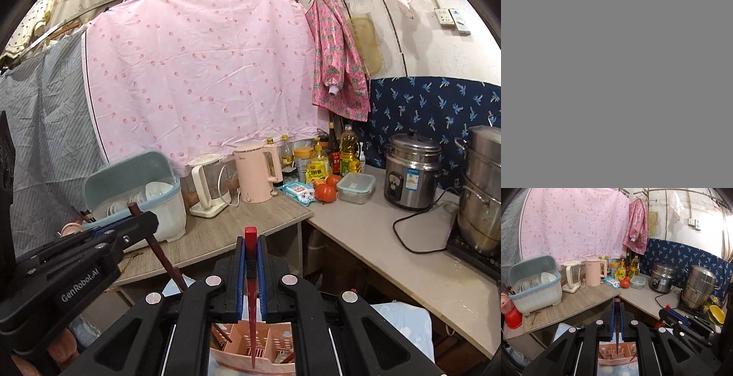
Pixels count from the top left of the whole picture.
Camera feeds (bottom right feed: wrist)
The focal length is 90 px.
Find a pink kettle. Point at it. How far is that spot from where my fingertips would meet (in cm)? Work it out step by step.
Where the fingertips would meet: at (617, 305), depth ≈ 13.1 cm
Pink kettle: at (595, 273), depth ≈ 74.1 cm
Ahead = object depth - fingertip depth = 74.1 - 13.1 = 61.0 cm
Right of the fingertips ≈ -18.4 cm
Down from the fingertips ≈ -10.7 cm
Distance = sqrt(ahead^2 + right^2 + down^2) = sqrt(61.0^2 + (-18.4)^2 + (-10.7)^2) = 64.6 cm
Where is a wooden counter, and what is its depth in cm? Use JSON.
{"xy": [582, 303], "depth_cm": 55.4}
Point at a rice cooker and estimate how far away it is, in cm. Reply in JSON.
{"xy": [662, 279], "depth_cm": 73.7}
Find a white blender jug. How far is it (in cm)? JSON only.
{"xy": [572, 277], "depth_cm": 63.8}
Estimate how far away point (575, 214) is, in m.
0.53
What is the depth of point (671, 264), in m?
0.90
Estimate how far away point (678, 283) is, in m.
0.91
